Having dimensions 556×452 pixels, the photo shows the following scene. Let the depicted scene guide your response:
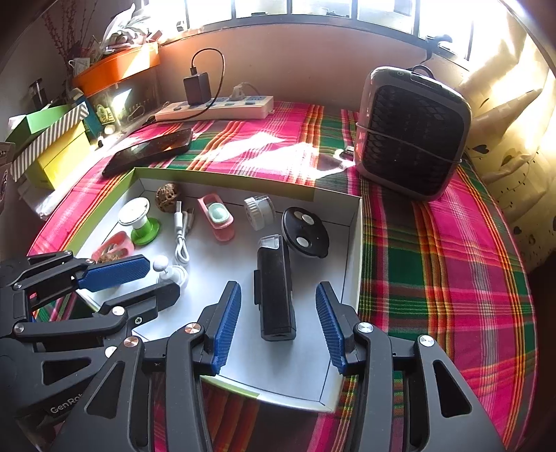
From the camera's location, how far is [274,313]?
11.1 cm

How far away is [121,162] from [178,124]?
0.153m

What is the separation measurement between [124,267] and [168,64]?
0.605 m

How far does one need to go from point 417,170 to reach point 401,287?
0.118 metres

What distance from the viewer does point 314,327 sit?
0.423 ft

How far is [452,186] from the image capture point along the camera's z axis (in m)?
0.233

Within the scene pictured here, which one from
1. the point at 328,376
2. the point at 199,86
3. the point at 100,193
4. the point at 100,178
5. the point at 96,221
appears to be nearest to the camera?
the point at 328,376

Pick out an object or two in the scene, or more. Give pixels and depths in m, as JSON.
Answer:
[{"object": "small heater", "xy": [412, 130], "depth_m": 0.153}, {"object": "plaid cloth", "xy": [434, 264], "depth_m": 0.154}, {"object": "round black disc", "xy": [305, 231], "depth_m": 0.155}]

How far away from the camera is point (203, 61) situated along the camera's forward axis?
15.57 inches

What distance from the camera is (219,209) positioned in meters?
0.165

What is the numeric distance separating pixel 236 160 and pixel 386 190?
0.594 ft

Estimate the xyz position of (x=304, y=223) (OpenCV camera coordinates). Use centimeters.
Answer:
(2.1, -0.7, 15.9)

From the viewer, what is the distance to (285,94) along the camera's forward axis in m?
0.426

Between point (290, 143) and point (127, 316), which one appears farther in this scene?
point (290, 143)

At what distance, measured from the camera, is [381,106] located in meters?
0.155

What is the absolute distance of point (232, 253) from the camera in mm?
166

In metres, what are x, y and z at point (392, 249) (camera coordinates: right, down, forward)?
(0.101, 0.014, 0.167)

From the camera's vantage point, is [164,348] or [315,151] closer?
[164,348]
